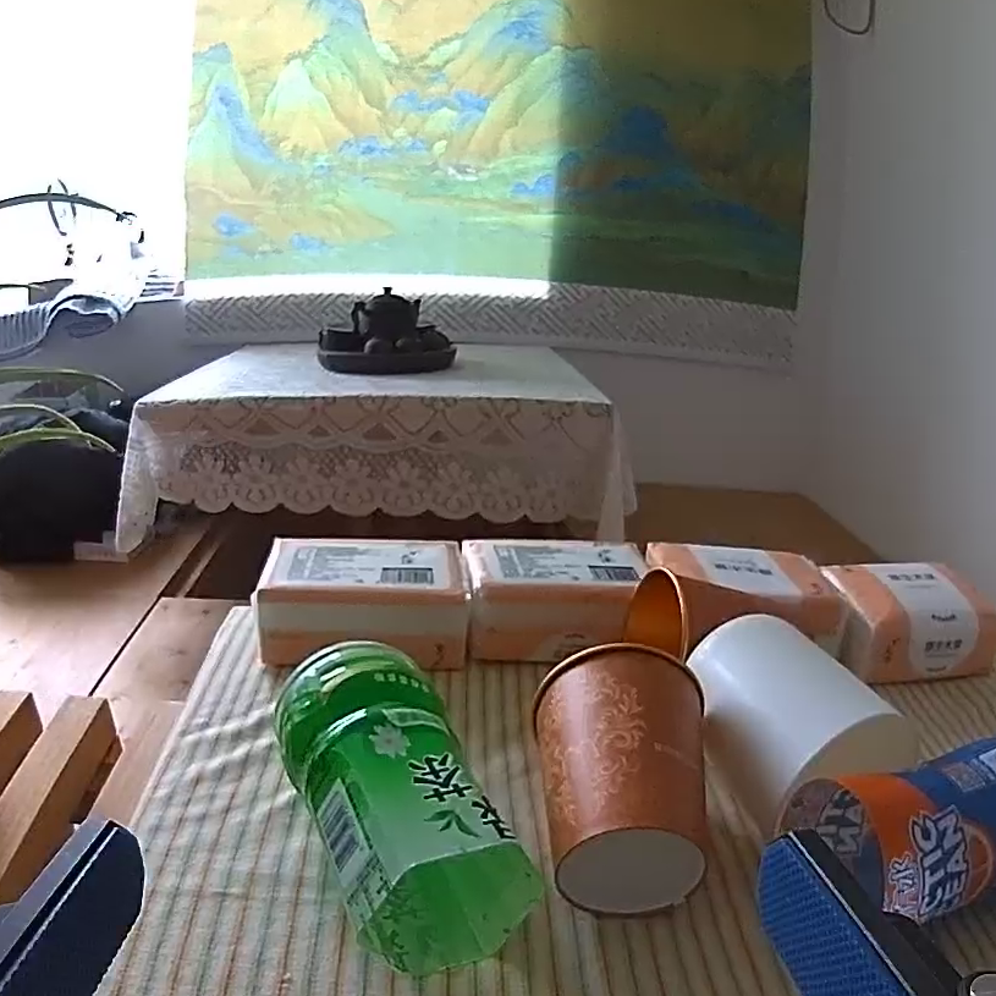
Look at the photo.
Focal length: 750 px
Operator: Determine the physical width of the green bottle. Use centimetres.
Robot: 5.3
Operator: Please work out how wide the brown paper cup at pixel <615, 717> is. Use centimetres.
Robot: 5.7
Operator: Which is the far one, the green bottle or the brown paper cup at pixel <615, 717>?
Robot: brown paper cup
